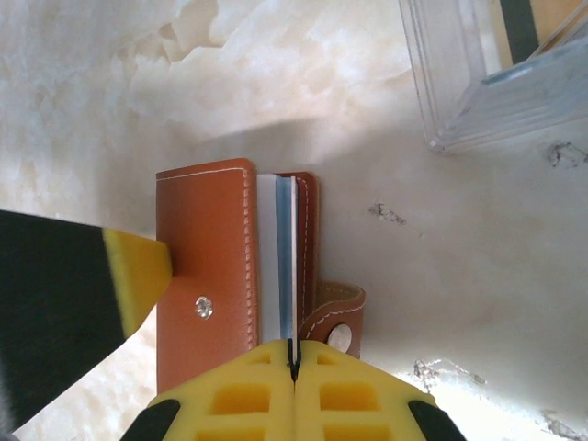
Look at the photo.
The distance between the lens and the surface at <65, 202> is 23.5cm.
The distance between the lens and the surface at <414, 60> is 11.7cm.
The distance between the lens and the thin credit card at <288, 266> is 12.0cm.
